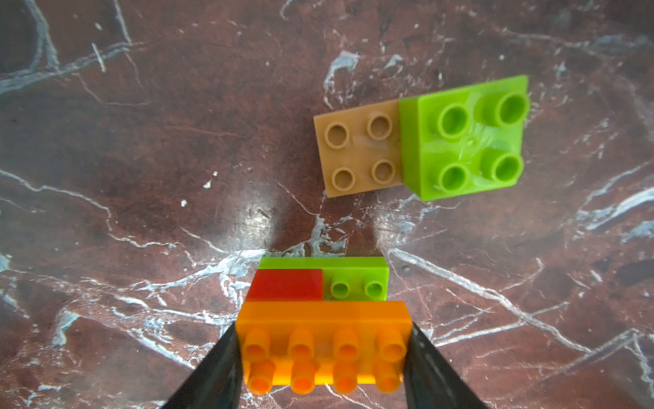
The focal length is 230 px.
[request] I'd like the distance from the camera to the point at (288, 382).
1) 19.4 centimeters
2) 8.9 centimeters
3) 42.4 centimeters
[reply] 2)
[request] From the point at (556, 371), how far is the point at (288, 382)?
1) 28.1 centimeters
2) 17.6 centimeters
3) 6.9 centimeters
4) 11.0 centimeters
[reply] 2)
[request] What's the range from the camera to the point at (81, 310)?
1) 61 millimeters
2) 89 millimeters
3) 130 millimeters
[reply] 3)
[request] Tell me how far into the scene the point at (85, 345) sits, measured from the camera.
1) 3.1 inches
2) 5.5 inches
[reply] 2)
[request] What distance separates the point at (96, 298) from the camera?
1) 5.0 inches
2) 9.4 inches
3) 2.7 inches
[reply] 1)
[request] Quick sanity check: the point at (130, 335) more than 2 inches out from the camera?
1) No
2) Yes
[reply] 2)
